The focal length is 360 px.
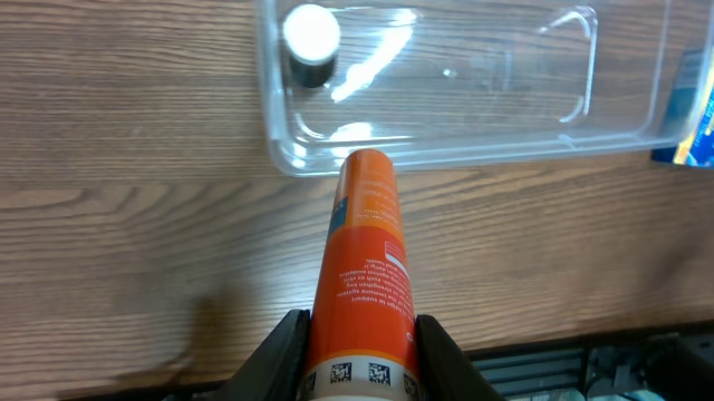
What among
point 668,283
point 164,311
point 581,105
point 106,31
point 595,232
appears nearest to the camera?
point 106,31

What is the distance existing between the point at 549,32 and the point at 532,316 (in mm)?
301

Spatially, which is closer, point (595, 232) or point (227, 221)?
point (227, 221)

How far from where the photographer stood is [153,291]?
1.087ft

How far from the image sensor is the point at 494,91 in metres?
0.341

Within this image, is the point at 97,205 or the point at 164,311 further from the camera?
the point at 164,311

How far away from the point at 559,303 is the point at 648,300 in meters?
0.124

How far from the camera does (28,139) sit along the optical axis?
28.5 centimetres

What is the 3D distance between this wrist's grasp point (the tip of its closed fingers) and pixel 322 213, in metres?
0.248

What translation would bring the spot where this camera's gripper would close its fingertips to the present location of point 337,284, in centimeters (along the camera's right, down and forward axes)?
(-0.5, -1.1, 0.3)

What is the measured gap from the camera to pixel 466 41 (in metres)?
0.325

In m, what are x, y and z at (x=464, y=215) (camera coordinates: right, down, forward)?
(0.108, 0.014, 0.367)

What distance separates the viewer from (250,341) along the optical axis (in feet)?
1.181

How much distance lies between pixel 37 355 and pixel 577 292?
0.554m

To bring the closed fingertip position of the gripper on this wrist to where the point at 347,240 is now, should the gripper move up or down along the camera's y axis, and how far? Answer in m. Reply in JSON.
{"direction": "up", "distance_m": 0.022}

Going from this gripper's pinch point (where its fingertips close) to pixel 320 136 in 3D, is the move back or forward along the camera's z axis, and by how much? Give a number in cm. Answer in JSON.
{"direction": "forward", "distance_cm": 22.8}

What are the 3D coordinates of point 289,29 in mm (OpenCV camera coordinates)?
(-37, -94, 196)

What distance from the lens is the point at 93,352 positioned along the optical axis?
13.21 inches

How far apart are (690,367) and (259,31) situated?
521 millimetres

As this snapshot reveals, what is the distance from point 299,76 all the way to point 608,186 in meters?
0.348

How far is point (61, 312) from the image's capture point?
1.055ft

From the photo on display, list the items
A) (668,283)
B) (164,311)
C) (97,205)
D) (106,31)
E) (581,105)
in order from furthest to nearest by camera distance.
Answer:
(668,283) > (581,105) > (164,311) > (97,205) > (106,31)

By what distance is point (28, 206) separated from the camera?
0.973ft

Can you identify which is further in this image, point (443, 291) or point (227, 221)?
point (443, 291)

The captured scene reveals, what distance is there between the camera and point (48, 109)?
0.926ft

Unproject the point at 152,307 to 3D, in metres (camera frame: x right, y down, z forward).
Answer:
(-0.192, 0.099, 0.335)

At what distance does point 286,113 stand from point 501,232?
248 millimetres
